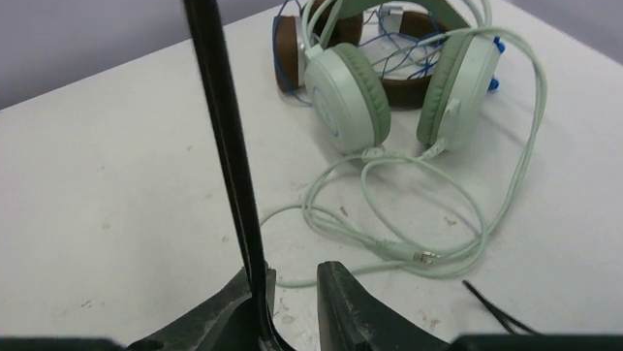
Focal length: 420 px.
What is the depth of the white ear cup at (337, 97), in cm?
36.4
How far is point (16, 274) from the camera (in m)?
0.391
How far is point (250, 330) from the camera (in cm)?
11.5
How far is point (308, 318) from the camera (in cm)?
32.7
